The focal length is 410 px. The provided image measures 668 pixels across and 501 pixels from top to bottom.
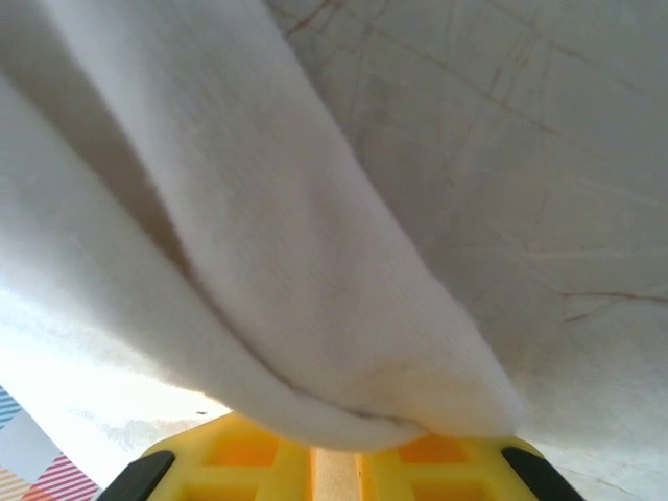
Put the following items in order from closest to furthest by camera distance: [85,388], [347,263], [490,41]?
1. [490,41]
2. [347,263]
3. [85,388]

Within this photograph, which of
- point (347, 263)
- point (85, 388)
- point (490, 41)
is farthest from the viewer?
point (85, 388)

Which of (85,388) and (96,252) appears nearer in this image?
(96,252)

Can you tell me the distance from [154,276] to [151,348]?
0.013m

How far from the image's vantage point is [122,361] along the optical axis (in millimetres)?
80

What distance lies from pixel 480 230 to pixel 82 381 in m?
0.097

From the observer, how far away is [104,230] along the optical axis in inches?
2.61

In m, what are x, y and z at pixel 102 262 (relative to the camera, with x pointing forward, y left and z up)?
(0.067, 0.037, -0.002)

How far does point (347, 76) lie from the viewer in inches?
1.78

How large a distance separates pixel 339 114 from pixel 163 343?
47 millimetres

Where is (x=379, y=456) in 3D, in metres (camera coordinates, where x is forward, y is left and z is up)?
(0.062, -0.008, -0.031)

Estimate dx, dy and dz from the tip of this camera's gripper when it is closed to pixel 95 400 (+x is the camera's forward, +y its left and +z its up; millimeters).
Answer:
(12, 62, -3)

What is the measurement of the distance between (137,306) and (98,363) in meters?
0.028

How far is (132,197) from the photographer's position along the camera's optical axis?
0.066 m

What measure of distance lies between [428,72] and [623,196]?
0.024m

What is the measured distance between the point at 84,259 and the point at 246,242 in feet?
0.094

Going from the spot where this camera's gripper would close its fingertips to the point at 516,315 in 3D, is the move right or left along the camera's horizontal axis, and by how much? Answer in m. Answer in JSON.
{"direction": "right", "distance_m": 0.025}

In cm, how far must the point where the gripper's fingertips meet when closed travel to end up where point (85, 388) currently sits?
6.3

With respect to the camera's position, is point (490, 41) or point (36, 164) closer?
point (490, 41)

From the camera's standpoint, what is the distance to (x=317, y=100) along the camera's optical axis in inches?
1.91

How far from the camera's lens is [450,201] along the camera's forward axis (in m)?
0.051

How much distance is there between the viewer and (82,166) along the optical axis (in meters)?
0.067

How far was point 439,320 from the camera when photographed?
6.2cm

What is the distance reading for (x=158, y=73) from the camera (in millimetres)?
54

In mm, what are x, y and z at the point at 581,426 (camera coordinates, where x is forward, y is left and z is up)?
(69, -43, -30)
